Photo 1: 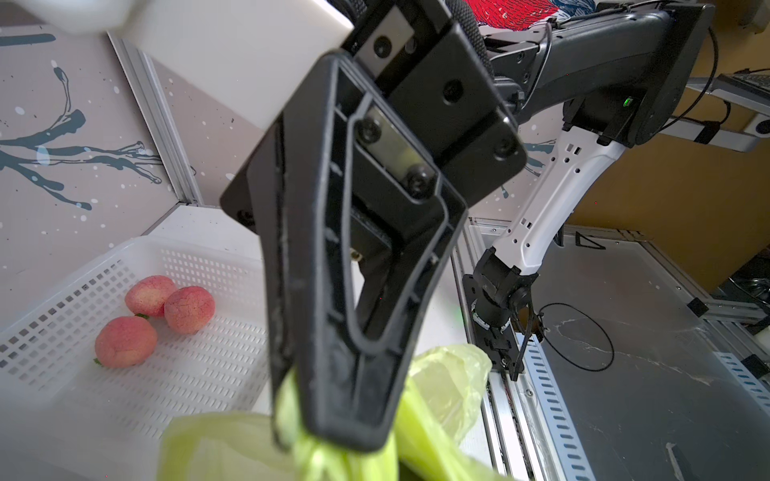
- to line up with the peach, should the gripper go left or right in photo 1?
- left
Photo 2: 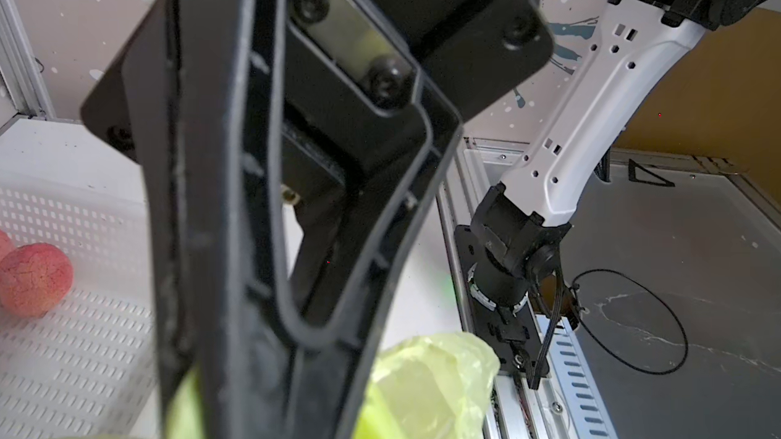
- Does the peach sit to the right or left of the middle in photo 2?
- left
